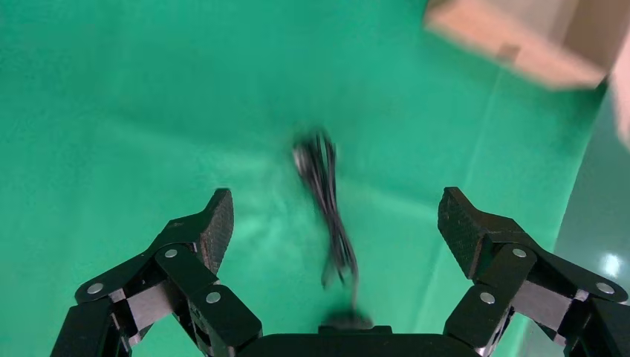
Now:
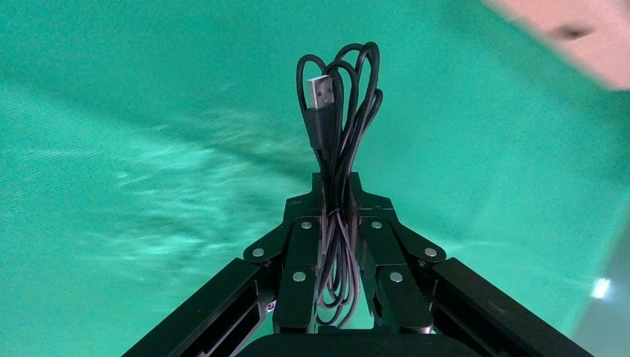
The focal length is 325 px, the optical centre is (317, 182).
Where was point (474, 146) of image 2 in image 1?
[453, 140]
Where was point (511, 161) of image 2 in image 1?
[482, 147]
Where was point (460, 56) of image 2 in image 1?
[434, 78]
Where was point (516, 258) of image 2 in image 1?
hidden
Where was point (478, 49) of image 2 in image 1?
[446, 72]
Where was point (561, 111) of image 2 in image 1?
[514, 107]
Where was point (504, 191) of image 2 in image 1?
[480, 170]
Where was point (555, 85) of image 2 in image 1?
[506, 88]
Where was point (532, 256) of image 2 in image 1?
hidden
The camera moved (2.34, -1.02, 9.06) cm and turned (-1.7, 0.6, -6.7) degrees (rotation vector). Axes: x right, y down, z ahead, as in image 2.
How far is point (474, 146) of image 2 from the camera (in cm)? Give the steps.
Match in image 1: (453, 140)
Lens distortion: small
Corrected for the turn = (453, 140) rotated by (1.7, -0.6, 6.7) degrees = (454, 146)
Parallax in x = 454 − 474 = -20 px
Pixels from centre = 454 − 317 = 137 px
Depth = (focal length × move right − pixels from centre × move ahead) / parallax = (325 × 2.34 − 137 × 9.06) / (-20) = (760.5 − 1241.22) / (-20) = -480.72 / (-20) = 24.0 cm
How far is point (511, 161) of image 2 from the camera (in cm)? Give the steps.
Match in image 1: (482, 147)
Lens distortion: small
Corrected for the turn = (482, 147) rotated by (1.7, -0.6, 6.7) degrees = (482, 157)
Parallax in x = 482 − 511 = -29 px
Pixels from centre = 482 − 317 = 165 px
Depth = (focal length × move right − pixels from centre × move ahead) / parallax = (325 × 2.34 − 165 × 9.06) / (-29) = (760.5 − 1494.9) / (-29) = -734.4 / (-29) = 25.3 cm
